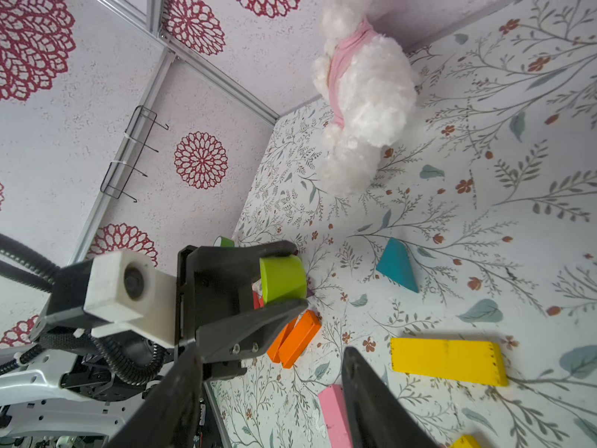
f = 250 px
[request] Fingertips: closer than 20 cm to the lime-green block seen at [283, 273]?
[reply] Yes
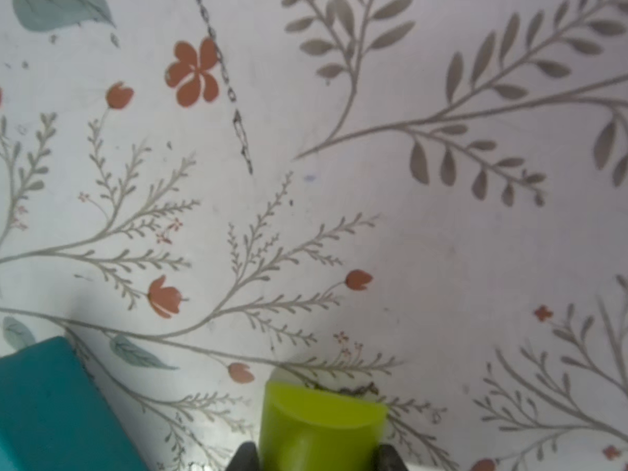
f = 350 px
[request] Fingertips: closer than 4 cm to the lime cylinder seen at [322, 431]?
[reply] Yes
